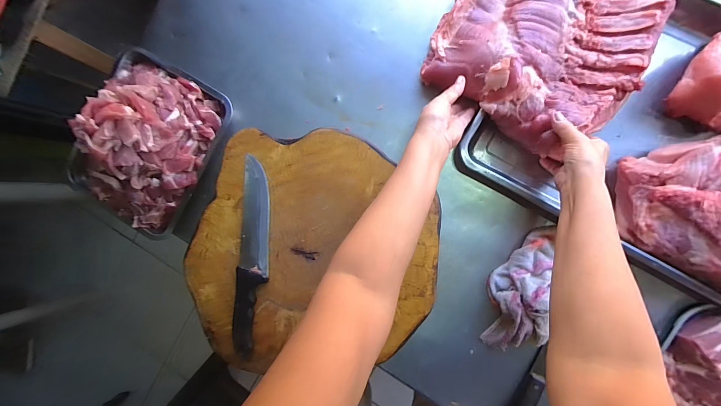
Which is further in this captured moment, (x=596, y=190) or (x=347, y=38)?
(x=347, y=38)

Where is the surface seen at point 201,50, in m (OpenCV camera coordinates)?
(-0.304, -0.293, 0.588)

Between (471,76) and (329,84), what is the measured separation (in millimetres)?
255

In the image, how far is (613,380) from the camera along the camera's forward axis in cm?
27.4

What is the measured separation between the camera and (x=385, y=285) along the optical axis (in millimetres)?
340

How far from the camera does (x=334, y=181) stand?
488mm

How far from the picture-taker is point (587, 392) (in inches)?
10.97

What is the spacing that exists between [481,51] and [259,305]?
1.769ft

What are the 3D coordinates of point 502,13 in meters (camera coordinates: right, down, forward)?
(0.225, -0.299, 0.487)

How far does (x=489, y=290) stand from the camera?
0.550m

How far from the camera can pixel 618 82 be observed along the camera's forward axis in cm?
47.0

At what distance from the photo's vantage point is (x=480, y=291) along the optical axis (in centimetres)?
56.0

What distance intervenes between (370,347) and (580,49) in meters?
0.529

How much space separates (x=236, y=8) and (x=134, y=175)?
14.46 inches

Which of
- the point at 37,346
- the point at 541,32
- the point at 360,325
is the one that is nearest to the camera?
the point at 360,325

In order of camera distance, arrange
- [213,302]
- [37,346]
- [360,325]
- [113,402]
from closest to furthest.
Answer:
[360,325], [213,302], [113,402], [37,346]

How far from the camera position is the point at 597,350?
30.1 centimetres

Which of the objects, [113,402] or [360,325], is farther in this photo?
[113,402]

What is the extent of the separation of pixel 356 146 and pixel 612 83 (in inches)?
15.97

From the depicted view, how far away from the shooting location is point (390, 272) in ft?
1.132

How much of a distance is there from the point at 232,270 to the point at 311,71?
38.6 cm

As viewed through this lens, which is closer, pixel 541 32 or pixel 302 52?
pixel 541 32

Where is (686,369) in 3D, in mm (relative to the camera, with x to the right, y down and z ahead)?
(516, 263, 486)
